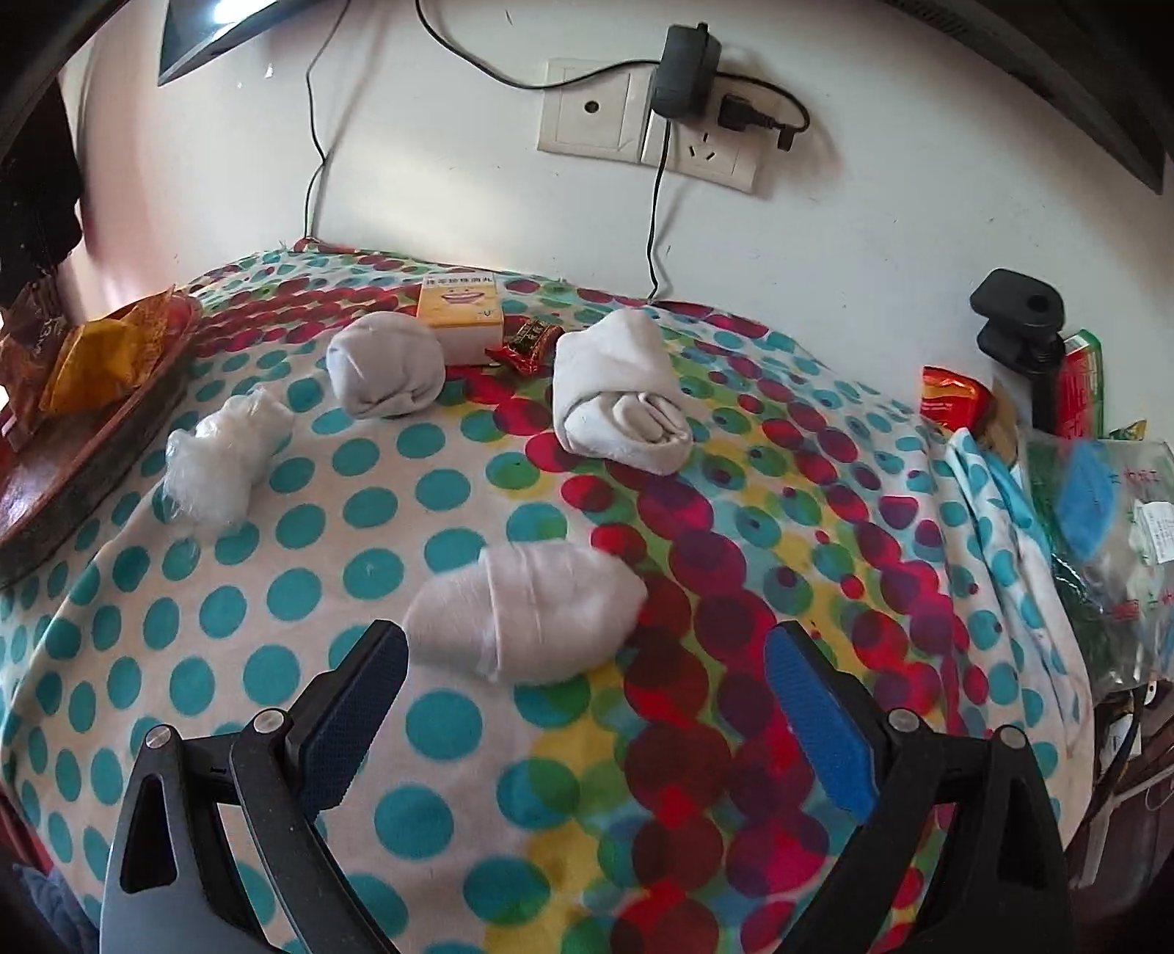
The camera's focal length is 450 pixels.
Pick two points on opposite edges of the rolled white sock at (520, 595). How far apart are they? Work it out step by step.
Real span ≈ 4.2 cm
Opposite edges: (511, 545), (537, 685)
Span in the image = √((537 − 511)² + (685 − 545)²) = 142 px
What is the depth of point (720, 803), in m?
0.11
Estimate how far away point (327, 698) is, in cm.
7.1
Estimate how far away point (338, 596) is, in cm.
14.7
